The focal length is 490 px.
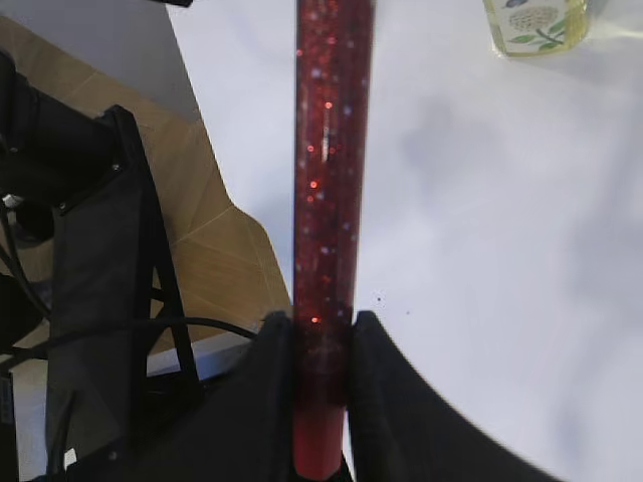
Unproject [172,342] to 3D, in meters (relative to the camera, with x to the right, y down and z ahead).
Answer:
(-0.172, 0.137, 0.562)

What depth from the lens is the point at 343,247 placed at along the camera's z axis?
98 millimetres

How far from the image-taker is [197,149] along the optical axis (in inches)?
59.02

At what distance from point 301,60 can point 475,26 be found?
13.64 inches

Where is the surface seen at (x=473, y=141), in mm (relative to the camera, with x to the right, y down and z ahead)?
(110, -60, 364)

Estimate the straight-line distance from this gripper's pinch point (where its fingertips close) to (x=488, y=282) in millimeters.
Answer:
241

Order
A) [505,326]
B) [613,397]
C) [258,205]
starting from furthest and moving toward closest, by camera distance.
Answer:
[258,205], [505,326], [613,397]

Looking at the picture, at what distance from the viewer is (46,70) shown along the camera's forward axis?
208.7 centimetres

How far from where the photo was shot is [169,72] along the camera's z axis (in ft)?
4.171

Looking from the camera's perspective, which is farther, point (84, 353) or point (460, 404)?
point (84, 353)

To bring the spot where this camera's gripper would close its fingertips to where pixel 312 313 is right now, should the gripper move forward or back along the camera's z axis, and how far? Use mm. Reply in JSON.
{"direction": "back", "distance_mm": 19}

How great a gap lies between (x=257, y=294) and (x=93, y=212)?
77.4 cm

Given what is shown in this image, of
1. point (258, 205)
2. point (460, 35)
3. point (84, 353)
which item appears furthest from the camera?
point (84, 353)

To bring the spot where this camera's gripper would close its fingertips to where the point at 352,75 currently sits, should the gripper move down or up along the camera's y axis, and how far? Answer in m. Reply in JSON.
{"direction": "up", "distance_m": 0.051}

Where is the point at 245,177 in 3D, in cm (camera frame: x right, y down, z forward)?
(-7.3, -4.2, 45.8)

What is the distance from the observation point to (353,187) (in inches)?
3.74

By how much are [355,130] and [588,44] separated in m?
0.326

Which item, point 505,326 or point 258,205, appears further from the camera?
point 258,205

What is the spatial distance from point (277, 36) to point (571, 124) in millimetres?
282

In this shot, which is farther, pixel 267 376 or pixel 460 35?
pixel 460 35

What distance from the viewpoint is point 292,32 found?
0.473m

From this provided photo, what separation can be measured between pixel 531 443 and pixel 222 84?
0.410m

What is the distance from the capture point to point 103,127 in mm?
506

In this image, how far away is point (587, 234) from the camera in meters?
0.313

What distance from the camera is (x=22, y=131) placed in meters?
0.418

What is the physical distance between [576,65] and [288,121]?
0.232 metres

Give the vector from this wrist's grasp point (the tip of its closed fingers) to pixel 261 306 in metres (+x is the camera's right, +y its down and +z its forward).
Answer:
(-0.156, 0.189, 1.128)
